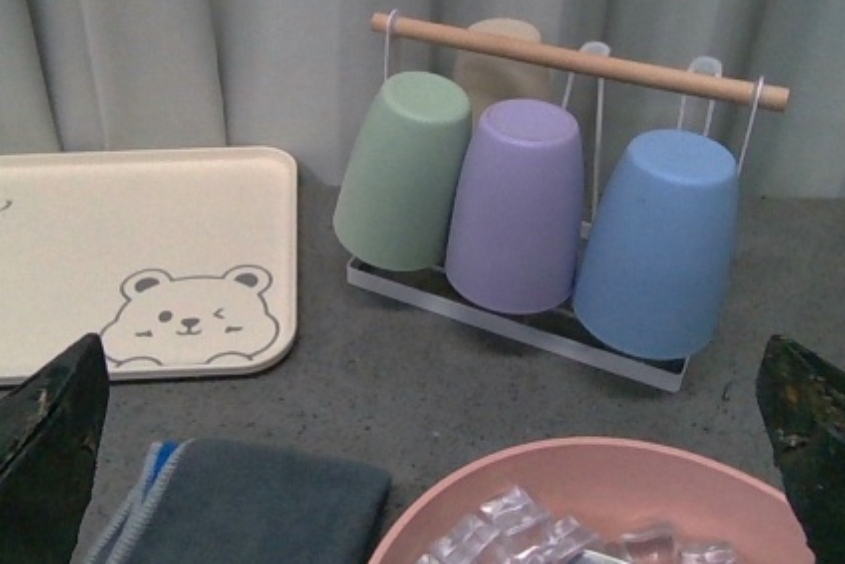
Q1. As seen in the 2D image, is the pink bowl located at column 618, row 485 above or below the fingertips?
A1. Below

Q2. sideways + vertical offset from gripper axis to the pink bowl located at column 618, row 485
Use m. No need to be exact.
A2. Right by 0.10 m, down by 0.20 m

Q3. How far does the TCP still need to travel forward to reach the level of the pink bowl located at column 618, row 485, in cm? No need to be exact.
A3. Approx. 14 cm

